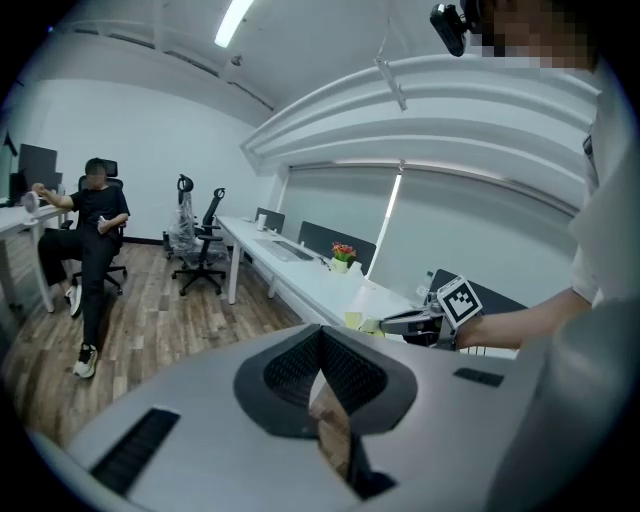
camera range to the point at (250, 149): 94 in
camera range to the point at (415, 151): 37 in
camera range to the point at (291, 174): 90 in
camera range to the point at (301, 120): 51 in
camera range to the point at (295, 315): 63 in
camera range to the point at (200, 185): 81 in
